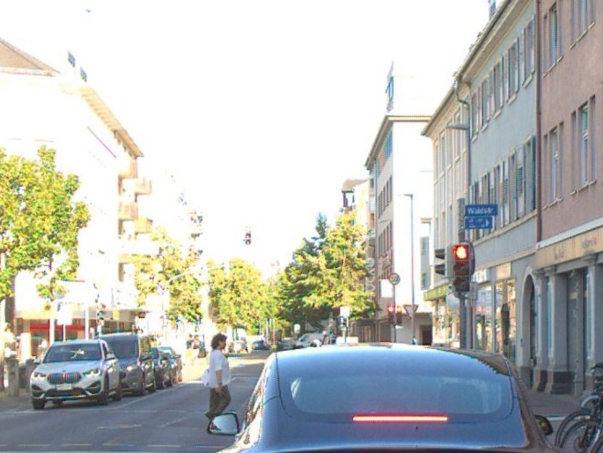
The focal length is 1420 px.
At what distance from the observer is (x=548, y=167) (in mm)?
38798

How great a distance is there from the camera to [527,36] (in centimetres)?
4253

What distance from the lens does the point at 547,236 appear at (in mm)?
38735

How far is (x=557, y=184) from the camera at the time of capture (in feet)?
125

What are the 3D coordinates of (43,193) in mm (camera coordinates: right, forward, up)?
(-8098, 45127, 975)

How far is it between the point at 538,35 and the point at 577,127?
6324mm

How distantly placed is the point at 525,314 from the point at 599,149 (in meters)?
11.4

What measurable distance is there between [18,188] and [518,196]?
15648mm

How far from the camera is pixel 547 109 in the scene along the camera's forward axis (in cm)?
3877

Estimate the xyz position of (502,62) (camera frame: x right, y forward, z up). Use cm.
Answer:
(657, 4672, 509)

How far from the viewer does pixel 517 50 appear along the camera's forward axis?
4397cm

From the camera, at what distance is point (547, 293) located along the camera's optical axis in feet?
128

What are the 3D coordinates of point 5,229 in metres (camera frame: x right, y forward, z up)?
(-9.06, 43.98, -0.12)

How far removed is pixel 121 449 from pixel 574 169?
61.9ft

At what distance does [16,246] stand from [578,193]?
84.8 ft

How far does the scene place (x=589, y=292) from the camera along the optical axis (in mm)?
32603

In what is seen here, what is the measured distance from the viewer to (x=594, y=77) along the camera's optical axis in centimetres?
3269
